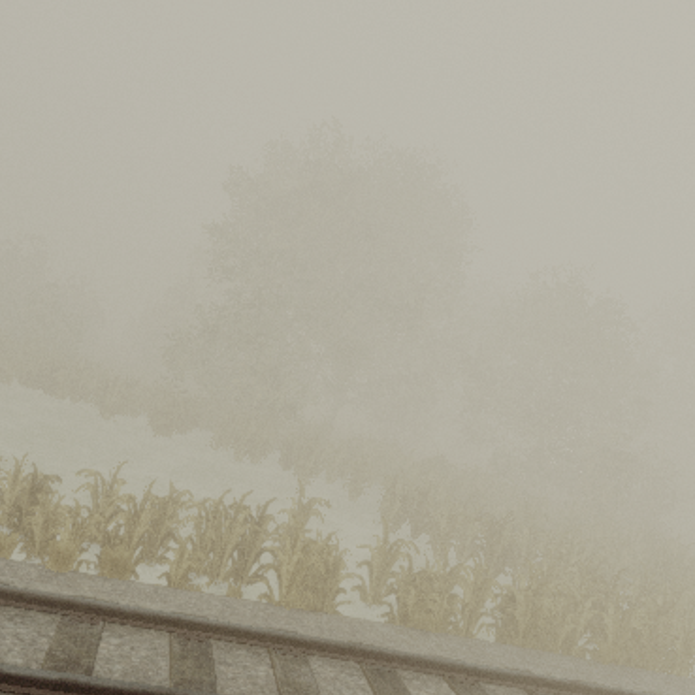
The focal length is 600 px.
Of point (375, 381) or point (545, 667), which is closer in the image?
point (545, 667)

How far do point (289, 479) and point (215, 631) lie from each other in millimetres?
15215

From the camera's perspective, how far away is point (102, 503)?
10.7 m

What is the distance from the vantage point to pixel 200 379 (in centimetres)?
2907

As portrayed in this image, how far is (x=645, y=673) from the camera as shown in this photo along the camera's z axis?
10800 mm

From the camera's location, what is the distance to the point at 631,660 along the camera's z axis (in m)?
11.7

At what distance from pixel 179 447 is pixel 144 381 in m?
14.5

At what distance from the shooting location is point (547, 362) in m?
30.0

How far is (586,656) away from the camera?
1289 centimetres

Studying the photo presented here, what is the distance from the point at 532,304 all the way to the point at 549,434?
6.72 m

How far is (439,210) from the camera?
33385mm

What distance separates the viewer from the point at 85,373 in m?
24.6

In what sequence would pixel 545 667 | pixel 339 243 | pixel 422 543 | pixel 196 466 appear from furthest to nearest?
1. pixel 339 243
2. pixel 196 466
3. pixel 422 543
4. pixel 545 667

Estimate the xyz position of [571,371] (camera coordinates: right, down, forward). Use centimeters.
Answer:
(1020, 120, 2842)

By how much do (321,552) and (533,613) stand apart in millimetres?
4039

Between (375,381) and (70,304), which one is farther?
(70,304)

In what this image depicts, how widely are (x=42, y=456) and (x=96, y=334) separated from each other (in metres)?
33.9

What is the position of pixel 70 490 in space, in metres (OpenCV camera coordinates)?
(-6.93, 3.59, 14.46)

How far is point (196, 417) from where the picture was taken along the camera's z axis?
82.7 ft

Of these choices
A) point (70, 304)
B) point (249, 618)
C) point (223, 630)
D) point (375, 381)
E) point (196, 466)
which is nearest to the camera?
point (223, 630)

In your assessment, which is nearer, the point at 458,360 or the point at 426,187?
the point at 426,187

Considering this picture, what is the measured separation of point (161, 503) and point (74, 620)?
13.0 feet
